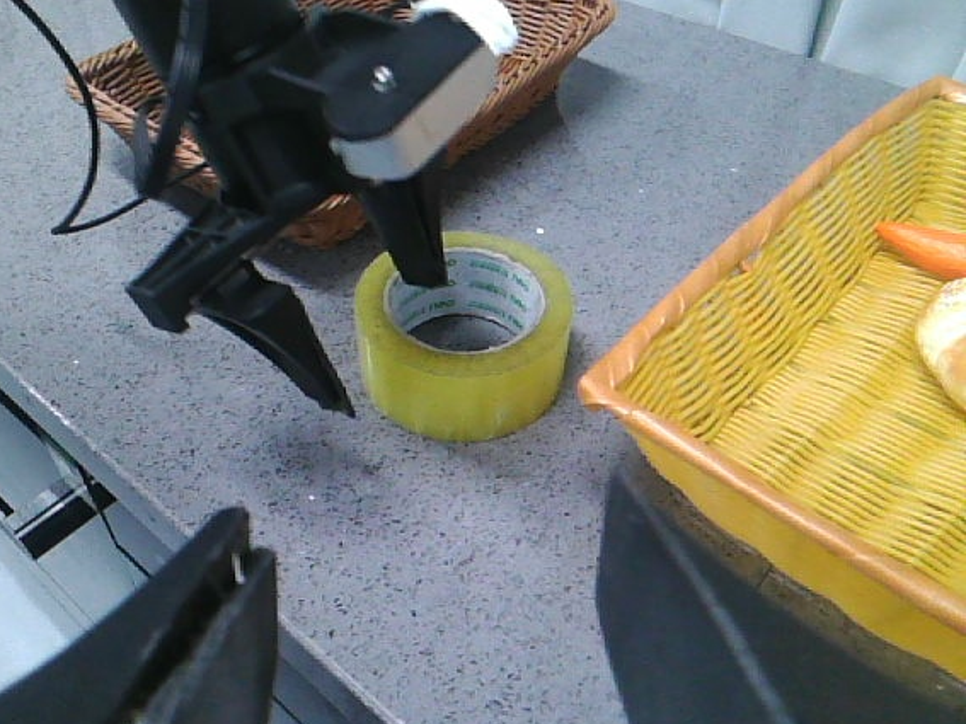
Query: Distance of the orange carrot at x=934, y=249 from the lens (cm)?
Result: approximately 47.2 centimetres
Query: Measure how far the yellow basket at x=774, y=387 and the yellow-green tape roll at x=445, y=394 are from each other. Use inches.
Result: approximately 6.6 inches
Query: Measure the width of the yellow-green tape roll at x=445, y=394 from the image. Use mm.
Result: approximately 101 millimetres
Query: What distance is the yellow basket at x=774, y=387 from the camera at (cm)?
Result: approximately 42.4 centimetres
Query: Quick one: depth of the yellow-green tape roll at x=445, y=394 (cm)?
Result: approximately 39.4 centimetres
